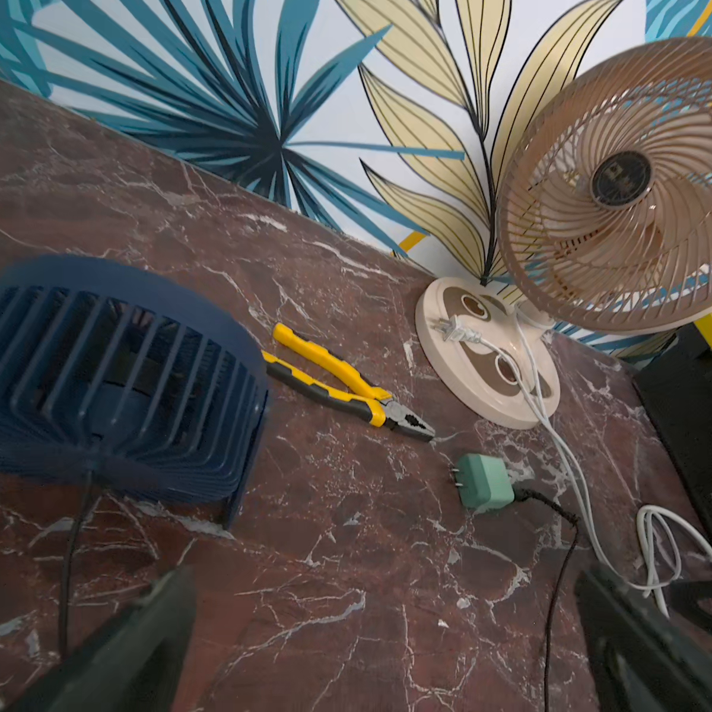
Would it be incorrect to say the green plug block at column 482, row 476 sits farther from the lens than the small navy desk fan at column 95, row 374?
no

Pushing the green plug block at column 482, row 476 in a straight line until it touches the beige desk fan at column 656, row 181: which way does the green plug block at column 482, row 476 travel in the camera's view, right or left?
right

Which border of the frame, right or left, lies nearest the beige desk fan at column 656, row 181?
right

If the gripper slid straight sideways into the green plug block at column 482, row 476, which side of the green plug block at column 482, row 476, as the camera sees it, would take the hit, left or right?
left

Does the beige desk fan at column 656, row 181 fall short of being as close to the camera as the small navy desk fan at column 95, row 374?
yes

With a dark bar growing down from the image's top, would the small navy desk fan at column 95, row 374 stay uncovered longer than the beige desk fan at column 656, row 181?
yes

